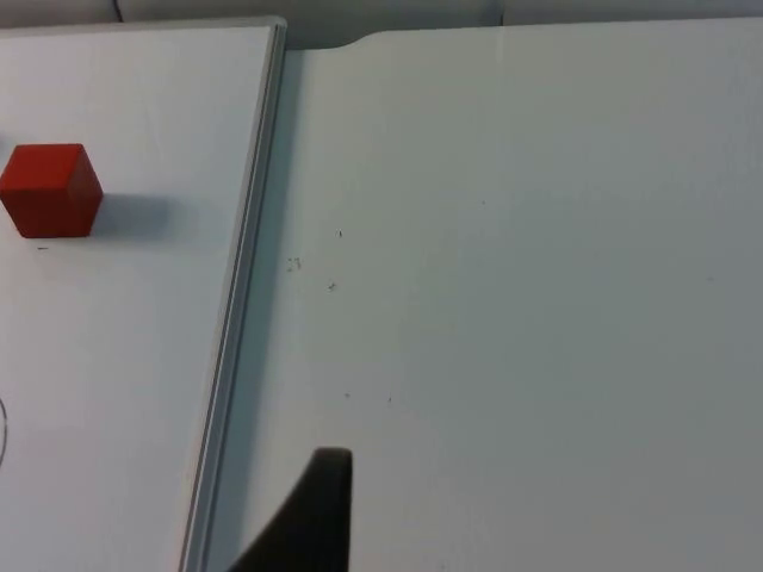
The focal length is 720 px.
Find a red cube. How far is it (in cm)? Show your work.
Position in the image: (50, 188)
Endpoints: (51, 144), (51, 237)
Span in pixels = 237 - 144 = 93 px
Real span ≈ 6.7 cm
Depth = focal length * real span / span in pixels = 720 * 6.7 / 93 = 51.9 cm
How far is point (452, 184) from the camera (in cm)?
57.5
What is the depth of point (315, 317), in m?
0.495
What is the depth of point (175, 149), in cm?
60.9
